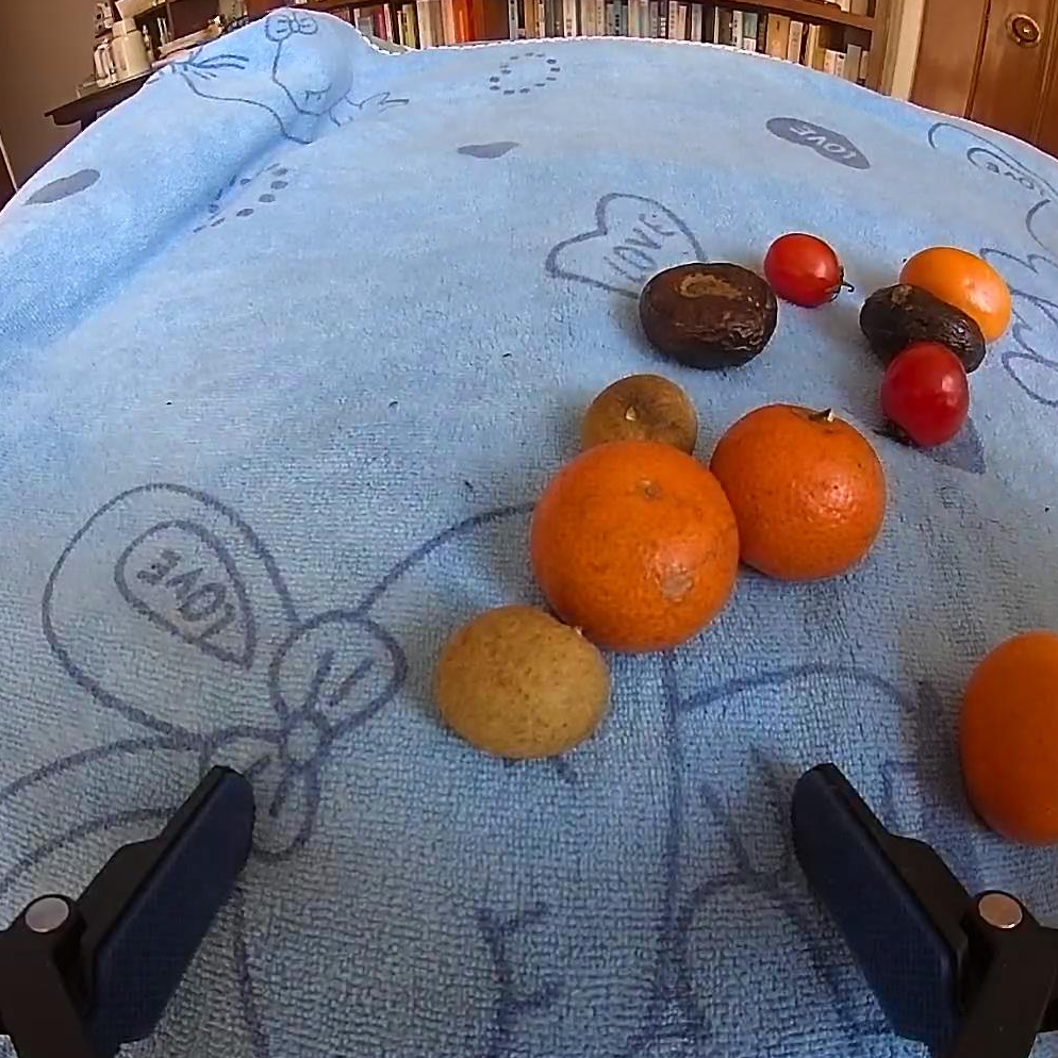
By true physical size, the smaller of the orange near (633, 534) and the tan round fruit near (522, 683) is the tan round fruit.
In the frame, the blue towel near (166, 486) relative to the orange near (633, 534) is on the left.
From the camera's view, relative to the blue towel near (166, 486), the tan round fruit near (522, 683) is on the right.
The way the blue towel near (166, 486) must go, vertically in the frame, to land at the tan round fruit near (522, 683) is down.
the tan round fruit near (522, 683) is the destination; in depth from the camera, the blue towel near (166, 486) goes closer
